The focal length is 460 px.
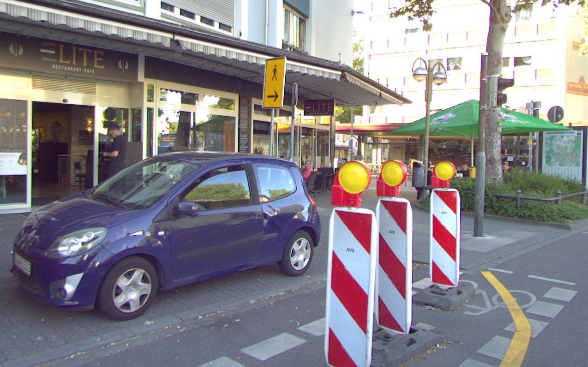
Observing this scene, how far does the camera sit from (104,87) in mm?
10303

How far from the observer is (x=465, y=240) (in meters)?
8.45

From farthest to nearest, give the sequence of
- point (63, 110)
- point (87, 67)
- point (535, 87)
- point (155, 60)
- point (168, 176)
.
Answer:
1. point (535, 87)
2. point (63, 110)
3. point (155, 60)
4. point (87, 67)
5. point (168, 176)

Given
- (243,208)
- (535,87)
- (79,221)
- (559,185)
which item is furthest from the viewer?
(535,87)

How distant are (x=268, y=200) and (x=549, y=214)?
8.05m

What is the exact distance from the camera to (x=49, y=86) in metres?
9.35

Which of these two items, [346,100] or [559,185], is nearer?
[559,185]

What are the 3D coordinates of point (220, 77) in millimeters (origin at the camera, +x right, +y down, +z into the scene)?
(-2070, -2859, 12584)

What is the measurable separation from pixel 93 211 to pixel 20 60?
19.6ft

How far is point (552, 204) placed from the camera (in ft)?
35.9

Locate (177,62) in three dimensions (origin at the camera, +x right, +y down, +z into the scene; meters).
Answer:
(-2.93, -2.92, 11.06)

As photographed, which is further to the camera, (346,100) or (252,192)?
(346,100)

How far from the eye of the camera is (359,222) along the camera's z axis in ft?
32.3

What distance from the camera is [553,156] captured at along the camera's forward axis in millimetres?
16574

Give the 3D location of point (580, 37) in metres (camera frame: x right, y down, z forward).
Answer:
(18.18, -9.07, 31.08)

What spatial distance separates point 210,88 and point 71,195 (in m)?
7.92

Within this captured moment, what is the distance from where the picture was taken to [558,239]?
886 cm

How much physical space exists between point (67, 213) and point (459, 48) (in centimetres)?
3293

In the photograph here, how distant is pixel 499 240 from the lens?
28.0ft

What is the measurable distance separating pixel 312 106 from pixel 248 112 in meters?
4.33

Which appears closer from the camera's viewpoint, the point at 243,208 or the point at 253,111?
the point at 243,208

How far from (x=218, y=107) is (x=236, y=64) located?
1.32 m

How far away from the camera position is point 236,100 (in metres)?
13.2
